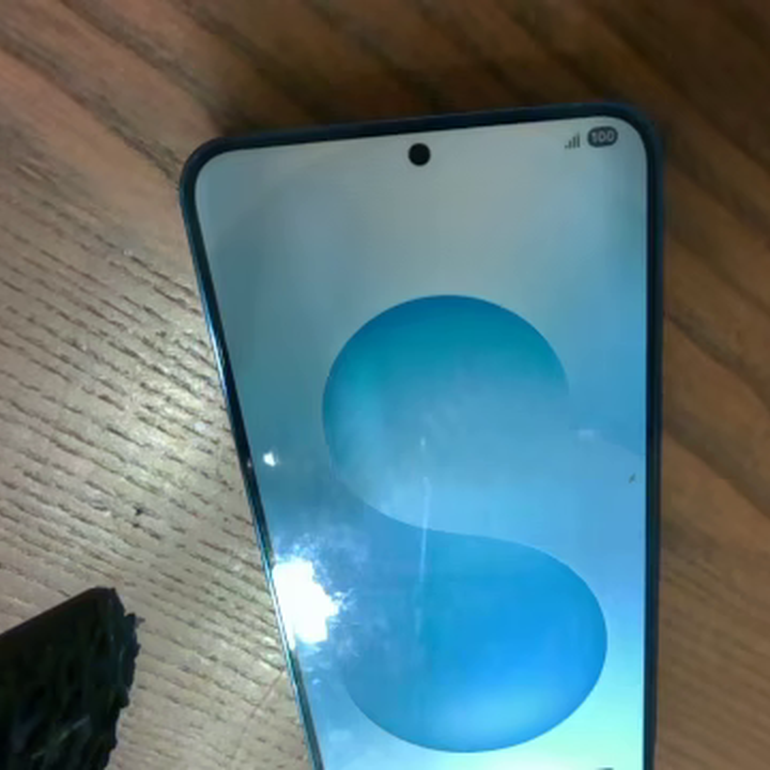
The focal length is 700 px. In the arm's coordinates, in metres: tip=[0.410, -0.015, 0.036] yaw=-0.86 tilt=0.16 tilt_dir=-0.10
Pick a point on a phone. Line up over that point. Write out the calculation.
Phone: pixel (435, 407)
Where the gripper would land: (442, 497)
Error right in the picture ≈ -0.001 m
Error up in the picture ≈ 0.018 m
Picture right, in the arm's axes = (cos(yaw), sin(yaw)) = (cos(-0.86), sin(-0.86)) = (0.652, -0.758)
Picture up, in the arm's axes = (-sin(yaw), cos(yaw)) = (0.758, 0.652)
Move = error right × picture right + error up × picture up = -0.001 × (0.652, -0.758) + 0.018 × (0.758, 0.652) = (0.013, 0.012) m
New position = tip + move = (0.410, -0.015) + (0.013, 0.012) = (0.423, -0.003) m
Length of the move = √(0.013² + 0.012²) = 0.018 m
Already lined up (within 0.02 m)? 0.018 < 0.02, so yes
